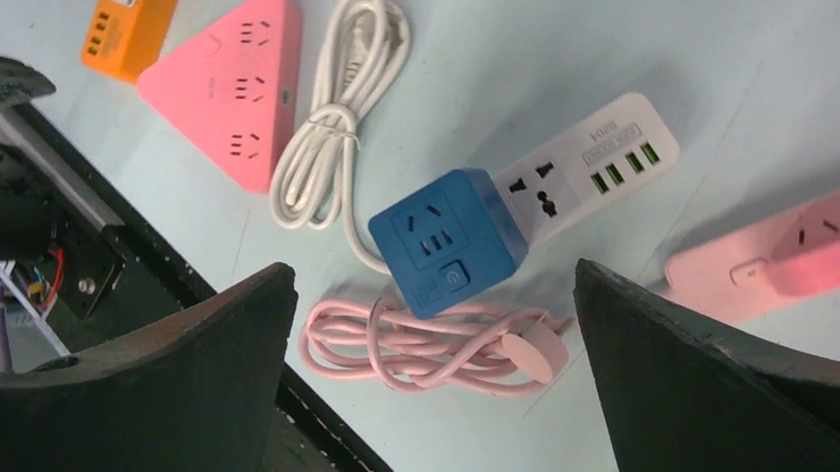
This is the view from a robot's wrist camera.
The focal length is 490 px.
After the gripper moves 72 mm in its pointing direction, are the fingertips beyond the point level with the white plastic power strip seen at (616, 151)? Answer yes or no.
No
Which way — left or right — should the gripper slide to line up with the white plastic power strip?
right
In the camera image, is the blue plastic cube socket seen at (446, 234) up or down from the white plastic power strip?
down
